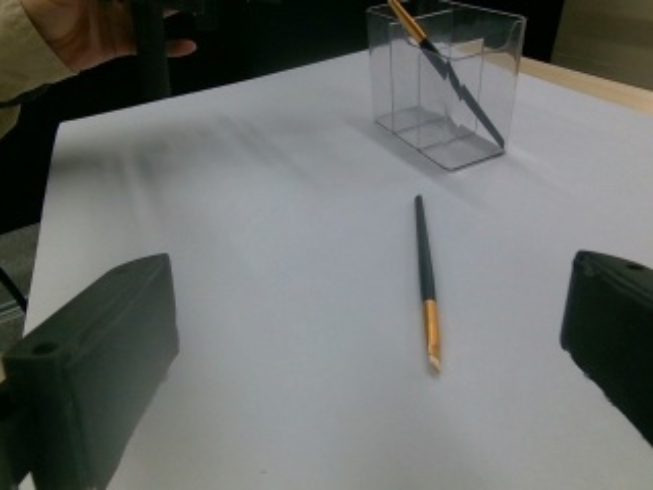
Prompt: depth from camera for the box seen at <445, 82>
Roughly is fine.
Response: 30 cm

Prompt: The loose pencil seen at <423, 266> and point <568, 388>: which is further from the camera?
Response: the loose pencil seen at <423, 266>

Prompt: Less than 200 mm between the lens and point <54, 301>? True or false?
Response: false

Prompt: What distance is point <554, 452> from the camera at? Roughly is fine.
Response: 17 cm

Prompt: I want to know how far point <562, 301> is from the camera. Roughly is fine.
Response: 23 cm

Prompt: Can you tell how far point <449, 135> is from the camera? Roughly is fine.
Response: 33 cm

